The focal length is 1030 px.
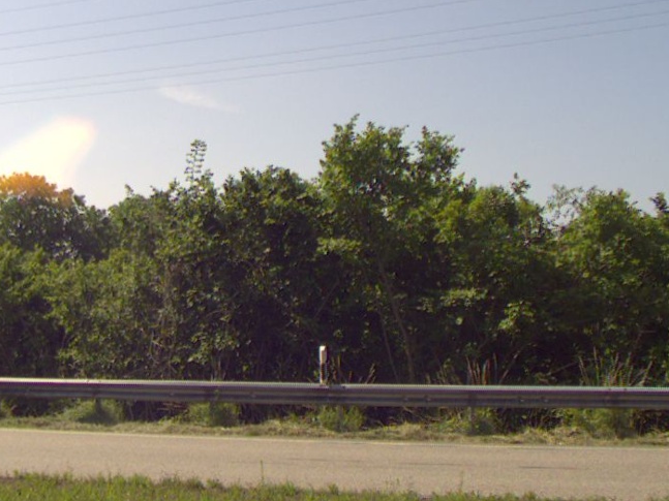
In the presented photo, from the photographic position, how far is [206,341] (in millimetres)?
24111

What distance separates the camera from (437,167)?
22167mm

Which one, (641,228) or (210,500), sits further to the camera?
(641,228)

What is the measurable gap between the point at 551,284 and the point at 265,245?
6355 millimetres

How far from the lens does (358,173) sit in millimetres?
21796

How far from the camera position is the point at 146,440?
14350 mm

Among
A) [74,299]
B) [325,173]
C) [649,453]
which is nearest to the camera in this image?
[649,453]

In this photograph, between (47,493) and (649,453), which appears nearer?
(47,493)

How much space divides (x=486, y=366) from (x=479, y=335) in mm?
761

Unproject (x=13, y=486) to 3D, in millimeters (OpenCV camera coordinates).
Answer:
(-2779, 1982, 8583)

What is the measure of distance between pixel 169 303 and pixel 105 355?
1992 mm

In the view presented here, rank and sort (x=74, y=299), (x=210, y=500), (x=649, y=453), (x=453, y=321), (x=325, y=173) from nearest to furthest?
(x=210, y=500)
(x=649, y=453)
(x=325, y=173)
(x=453, y=321)
(x=74, y=299)

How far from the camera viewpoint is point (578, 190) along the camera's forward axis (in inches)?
1072

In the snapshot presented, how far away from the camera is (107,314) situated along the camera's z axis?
23775 mm

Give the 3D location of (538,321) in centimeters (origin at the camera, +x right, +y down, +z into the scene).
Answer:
(419, 150, 2324)

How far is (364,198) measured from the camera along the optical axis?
2187cm

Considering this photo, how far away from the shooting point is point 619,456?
538 inches

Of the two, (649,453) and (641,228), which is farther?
(641,228)

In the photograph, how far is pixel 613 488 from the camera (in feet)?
35.6

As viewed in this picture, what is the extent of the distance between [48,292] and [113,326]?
3778mm

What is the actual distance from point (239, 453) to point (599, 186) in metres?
17.2

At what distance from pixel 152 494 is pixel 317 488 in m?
1.95

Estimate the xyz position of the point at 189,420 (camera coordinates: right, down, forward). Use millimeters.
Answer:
(-2296, 2631, 16301)
